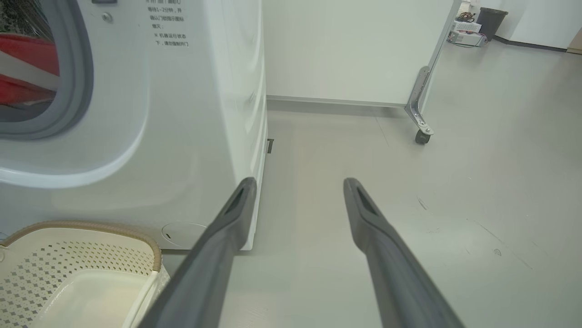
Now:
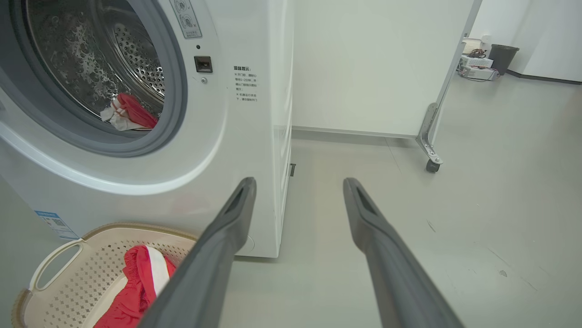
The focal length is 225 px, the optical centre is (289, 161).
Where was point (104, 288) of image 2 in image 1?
[45, 297]
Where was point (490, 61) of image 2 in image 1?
[478, 25]
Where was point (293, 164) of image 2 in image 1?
[270, 139]
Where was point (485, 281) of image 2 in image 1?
[479, 261]
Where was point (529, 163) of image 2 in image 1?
[519, 132]
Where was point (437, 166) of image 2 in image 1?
[427, 137]
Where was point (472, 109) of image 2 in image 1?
[460, 76]
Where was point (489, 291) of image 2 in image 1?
[484, 272]
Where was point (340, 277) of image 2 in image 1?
[324, 266]
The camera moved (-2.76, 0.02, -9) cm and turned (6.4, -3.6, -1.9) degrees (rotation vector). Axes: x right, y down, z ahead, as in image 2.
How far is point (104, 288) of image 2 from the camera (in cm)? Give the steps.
Match in image 1: (45, 297)
Lens distortion: too large to triangulate
Depth ≈ 45.5 cm
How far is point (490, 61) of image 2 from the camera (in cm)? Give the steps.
Match in image 1: (478, 25)
Lens distortion: too large to triangulate
Depth ≈ 219.2 cm
